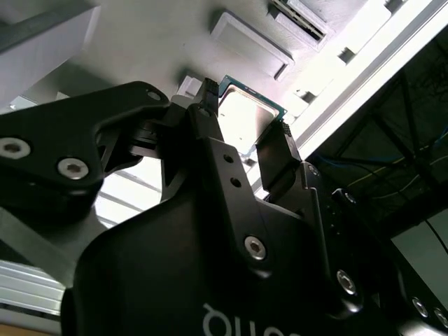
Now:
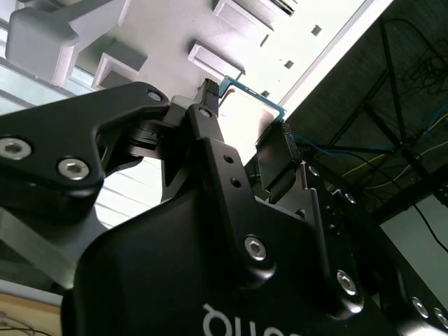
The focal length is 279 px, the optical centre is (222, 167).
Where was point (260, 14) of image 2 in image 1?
[276, 37]
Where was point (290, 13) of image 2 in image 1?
[319, 38]
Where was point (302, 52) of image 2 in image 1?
[326, 83]
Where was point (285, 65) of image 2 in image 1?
[304, 98]
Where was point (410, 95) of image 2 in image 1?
[421, 103]
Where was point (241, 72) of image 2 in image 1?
hidden
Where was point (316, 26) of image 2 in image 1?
[347, 49]
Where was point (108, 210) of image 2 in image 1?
hidden
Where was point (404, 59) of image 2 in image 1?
[415, 65]
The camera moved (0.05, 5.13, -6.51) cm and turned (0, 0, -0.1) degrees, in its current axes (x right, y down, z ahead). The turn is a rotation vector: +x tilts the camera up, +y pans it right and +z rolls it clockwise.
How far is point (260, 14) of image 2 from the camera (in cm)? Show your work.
Match in image 1: (276, 37)
Lens distortion: small
With the camera's turn undone = (276, 37) rotated by (0, 0, 0.1) degrees = (276, 37)
Parallax in y = 37 - 14 = 23 px
Pixels from centre = 37 - 167 = -130 px
Depth = (focal length · move down - pixels from centre · move ahead) / parallax = (279 · 5.13 - (-130) · (-6.51)) / 23 = (1431.27 - 846.3) / 23 = 584.97 / 23 = 25.4 cm
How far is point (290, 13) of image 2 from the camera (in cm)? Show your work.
Match in image 1: (319, 38)
Lens distortion: small
With the camera's turn undone = (319, 38) rotated by (0, 0, 0.1) degrees = (319, 38)
Parallax in x = 319 - 290 = 29 px
Pixels from centre = 319 - 222 = 97 px
Depth = (focal length · move right - pixels from centre · move ahead) / parallax = (279 · 0.05 - 97 · (-6.51)) / 29 = (13.95 - (-631.47)) / 29 = 645.42 / 29 = 22.3 cm
